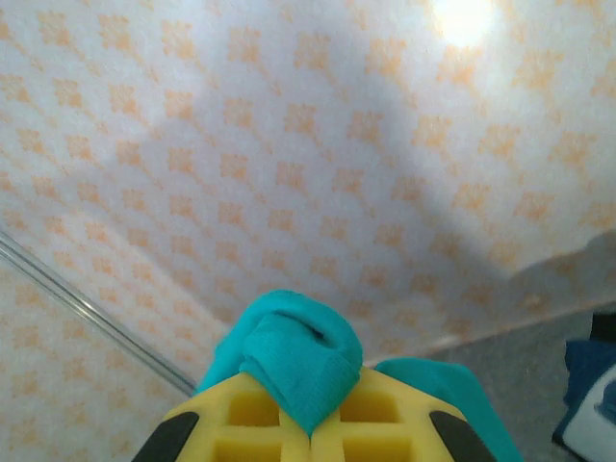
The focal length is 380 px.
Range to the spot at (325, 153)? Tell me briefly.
Somewhere near 57.3 centimeters.
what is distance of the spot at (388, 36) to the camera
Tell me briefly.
I'd say 46.6 centimeters.
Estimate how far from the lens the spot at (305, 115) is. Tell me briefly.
I'd estimate 54.6 centimeters.
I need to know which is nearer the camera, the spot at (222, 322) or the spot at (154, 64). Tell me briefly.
The spot at (154, 64), I think.
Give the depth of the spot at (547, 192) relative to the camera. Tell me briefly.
54.3 centimeters, roughly.
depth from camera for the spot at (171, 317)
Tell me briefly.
It's about 88.0 centimeters away.
